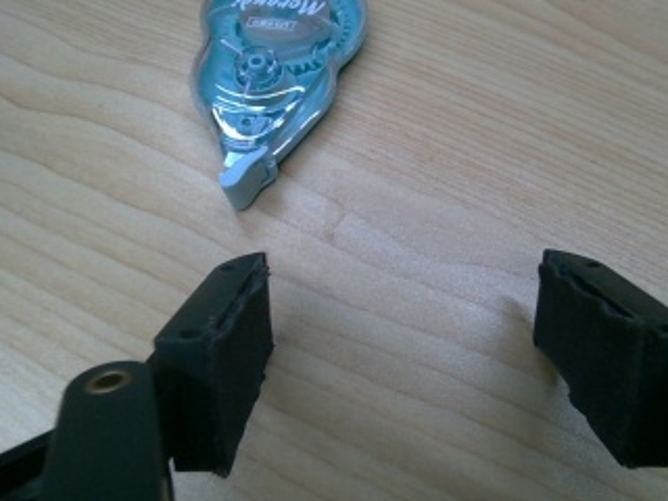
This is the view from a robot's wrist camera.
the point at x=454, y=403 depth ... 9.9 cm
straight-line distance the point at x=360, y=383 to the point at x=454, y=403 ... 2.1 cm
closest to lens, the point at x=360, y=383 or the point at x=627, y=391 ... the point at x=627, y=391
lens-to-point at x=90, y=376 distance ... 6.5 cm
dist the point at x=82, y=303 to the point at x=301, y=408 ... 6.1 cm
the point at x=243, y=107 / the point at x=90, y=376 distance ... 8.0 cm
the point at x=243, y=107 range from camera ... 12.2 cm
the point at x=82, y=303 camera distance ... 11.6 cm
